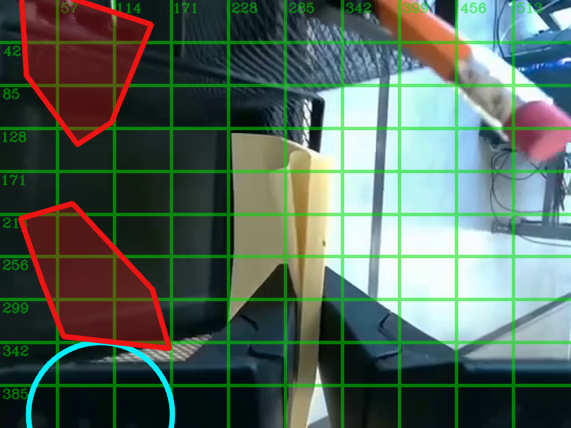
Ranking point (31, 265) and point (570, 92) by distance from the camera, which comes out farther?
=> point (570, 92)
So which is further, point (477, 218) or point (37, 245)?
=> point (477, 218)
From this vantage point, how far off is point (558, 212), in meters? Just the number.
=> 2.41
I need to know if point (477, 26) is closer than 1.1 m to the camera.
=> Nope
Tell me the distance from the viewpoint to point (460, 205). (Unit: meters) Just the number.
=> 2.24
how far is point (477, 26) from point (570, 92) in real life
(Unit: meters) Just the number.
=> 0.61
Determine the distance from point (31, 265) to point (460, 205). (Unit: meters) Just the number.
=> 2.38
